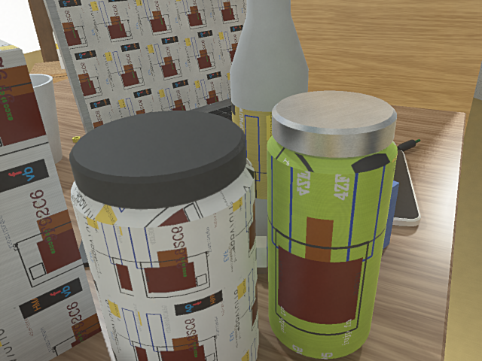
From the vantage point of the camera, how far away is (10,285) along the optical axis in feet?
0.740

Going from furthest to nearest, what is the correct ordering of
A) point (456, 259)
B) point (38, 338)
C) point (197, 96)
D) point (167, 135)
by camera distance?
1. point (456, 259)
2. point (197, 96)
3. point (38, 338)
4. point (167, 135)

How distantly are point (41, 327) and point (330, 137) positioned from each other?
20.0cm

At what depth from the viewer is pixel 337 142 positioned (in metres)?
0.182

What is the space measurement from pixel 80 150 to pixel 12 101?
0.143 ft

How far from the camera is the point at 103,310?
8.29 inches

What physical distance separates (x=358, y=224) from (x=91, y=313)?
0.582ft

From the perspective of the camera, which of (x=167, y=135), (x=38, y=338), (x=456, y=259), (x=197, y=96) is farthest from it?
(x=456, y=259)

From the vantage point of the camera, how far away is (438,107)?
0.740 m

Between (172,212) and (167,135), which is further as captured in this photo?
(167,135)

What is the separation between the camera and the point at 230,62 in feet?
2.092

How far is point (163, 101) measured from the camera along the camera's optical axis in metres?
0.576

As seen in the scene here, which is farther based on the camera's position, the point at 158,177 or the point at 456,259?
the point at 456,259

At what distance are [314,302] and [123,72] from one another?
418 mm

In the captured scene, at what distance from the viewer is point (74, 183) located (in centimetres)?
19.7

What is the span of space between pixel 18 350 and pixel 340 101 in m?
0.229

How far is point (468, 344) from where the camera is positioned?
1155 mm

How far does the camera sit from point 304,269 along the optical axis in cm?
21.8

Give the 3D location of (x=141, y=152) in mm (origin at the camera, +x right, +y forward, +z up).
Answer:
(-43, 180, 12)

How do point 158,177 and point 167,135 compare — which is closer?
point 158,177

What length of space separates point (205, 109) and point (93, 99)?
0.548 ft

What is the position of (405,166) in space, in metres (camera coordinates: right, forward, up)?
(0.177, 0.450, 0.015)

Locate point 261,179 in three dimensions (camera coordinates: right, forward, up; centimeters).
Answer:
(1.6, 33.3, 0.1)
